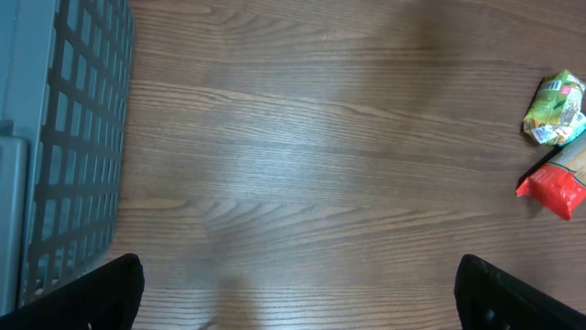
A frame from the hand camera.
<question>Which of the two, the spot at (445,41) or the spot at (180,109), is further from the camera?</question>
<answer>the spot at (445,41)</answer>
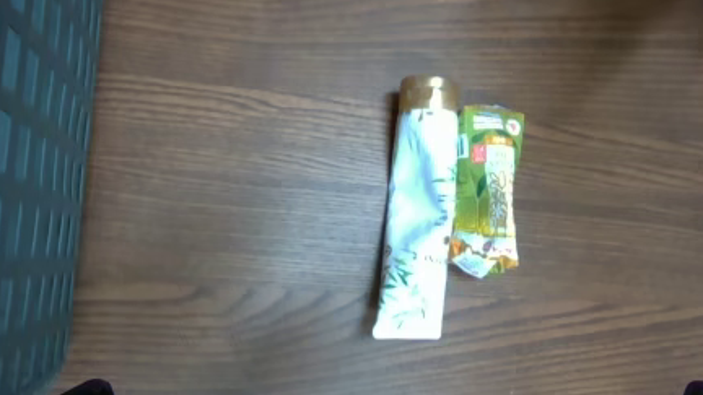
<question>Which of the two, the spot at (319,262) or the spot at (80,5), is further from the camera?</question>
<answer>the spot at (319,262)</answer>
